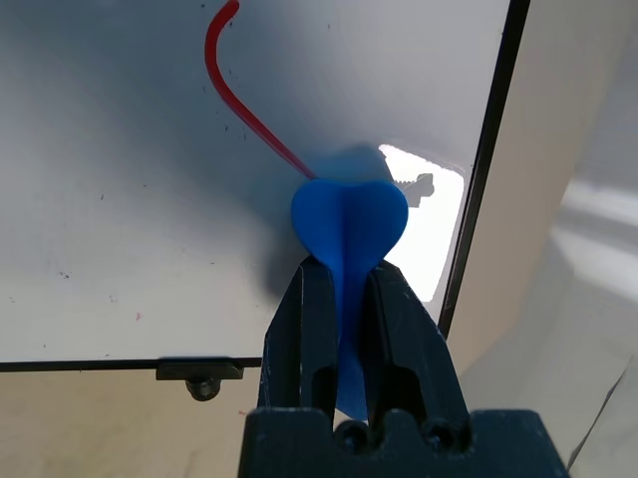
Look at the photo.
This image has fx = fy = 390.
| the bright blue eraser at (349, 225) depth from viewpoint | 11 cm. |
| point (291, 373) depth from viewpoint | 8 cm. |
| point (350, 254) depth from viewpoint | 11 cm. |
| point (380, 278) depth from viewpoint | 10 cm. |
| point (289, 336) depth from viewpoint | 9 cm. |
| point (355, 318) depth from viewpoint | 11 cm. |
